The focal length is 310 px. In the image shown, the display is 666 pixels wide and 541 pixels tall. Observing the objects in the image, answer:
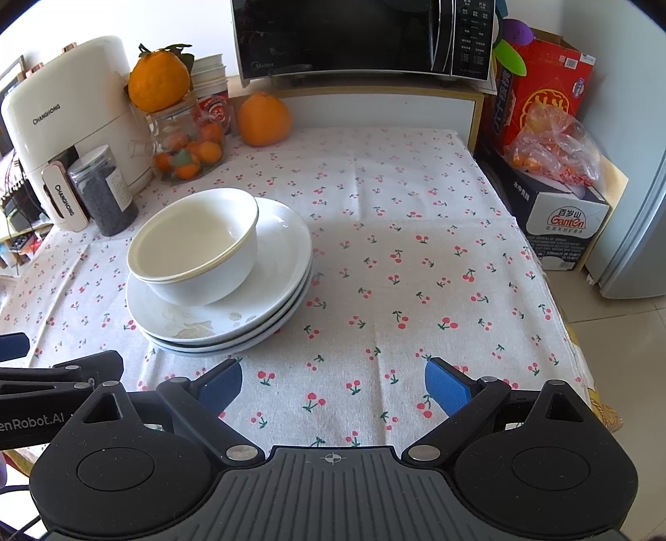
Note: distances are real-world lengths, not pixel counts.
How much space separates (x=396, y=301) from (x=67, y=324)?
0.38m

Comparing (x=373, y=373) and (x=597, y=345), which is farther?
(x=597, y=345)

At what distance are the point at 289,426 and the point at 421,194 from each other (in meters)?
0.33

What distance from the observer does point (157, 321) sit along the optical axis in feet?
0.75

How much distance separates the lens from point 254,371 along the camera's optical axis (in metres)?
0.24

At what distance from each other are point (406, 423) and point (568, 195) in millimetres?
657

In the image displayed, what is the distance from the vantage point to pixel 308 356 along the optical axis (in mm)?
245

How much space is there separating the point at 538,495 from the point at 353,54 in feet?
1.90

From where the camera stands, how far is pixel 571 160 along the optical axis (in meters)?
0.51

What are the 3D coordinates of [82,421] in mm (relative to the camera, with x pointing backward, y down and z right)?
(-55, 34, -65)

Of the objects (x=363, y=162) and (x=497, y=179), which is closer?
(x=363, y=162)

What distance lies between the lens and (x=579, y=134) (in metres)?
0.48

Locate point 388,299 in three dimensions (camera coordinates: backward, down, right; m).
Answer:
(-0.278, 0.011, 0.050)

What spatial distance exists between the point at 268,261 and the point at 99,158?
0.968ft

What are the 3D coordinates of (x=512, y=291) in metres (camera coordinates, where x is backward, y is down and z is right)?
(-0.275, 0.004, 0.179)

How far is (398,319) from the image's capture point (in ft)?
0.86

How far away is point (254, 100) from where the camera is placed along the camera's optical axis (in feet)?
1.47

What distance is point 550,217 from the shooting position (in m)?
0.57

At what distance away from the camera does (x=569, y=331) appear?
242mm

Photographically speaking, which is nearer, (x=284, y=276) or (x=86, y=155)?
(x=284, y=276)

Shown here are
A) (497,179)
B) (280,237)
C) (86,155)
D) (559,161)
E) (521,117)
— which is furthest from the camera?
(497,179)

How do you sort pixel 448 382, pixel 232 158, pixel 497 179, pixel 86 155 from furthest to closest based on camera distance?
1. pixel 497 179
2. pixel 232 158
3. pixel 86 155
4. pixel 448 382

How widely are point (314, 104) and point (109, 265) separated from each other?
0.46m
